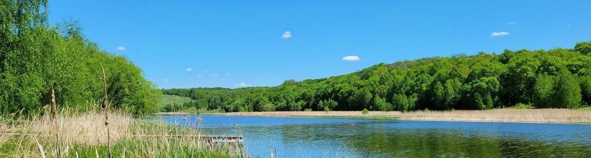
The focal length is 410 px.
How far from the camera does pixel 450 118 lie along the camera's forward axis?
44656 millimetres

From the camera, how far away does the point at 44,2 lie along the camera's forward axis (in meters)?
20.9

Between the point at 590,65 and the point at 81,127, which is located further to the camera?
the point at 590,65

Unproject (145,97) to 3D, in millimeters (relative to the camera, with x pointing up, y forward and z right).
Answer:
(-1815, 39688, -14591)

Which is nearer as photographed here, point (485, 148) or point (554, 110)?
point (485, 148)

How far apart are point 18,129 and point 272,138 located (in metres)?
15.1

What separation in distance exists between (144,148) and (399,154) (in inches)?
427

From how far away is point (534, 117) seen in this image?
3625cm

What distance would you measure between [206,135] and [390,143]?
10.1 meters

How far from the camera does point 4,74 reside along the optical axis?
57.9ft

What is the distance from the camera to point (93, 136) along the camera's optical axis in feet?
34.5

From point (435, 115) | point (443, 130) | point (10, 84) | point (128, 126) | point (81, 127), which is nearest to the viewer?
point (81, 127)

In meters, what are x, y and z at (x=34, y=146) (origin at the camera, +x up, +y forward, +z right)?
(-1.37, 8.35, -5.32)

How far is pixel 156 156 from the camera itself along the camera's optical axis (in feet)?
25.7

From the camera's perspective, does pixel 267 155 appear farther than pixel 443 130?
No

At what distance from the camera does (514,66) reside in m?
69.8

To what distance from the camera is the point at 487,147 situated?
736 inches

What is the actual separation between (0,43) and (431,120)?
4026 centimetres

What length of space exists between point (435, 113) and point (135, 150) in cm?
4466

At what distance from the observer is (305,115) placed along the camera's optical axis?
75.2 m

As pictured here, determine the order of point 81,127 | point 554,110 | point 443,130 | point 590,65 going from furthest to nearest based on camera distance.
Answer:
point 590,65 > point 554,110 > point 443,130 > point 81,127

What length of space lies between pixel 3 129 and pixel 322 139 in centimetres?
1615

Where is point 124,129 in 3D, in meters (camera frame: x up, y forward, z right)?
(-1.33, 10.89, -4.55)
